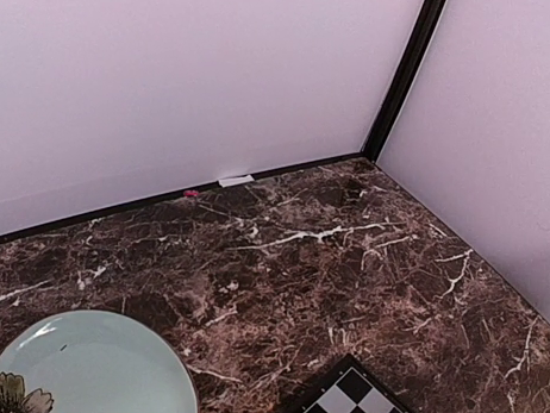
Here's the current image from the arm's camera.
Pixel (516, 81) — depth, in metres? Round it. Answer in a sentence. Relative to the camera, pixel (516, 81) sits at a depth of 0.63 metres.
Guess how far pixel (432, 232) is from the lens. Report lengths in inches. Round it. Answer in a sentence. From the lens, pixel (432, 232) is about 27 inches away.
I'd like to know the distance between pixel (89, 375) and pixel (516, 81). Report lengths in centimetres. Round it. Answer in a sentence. The vector from pixel (89, 375) to pixel (516, 81) has a length of 78 centimetres.
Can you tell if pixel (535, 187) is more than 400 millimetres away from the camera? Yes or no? Yes.
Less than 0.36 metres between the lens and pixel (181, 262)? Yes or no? No.
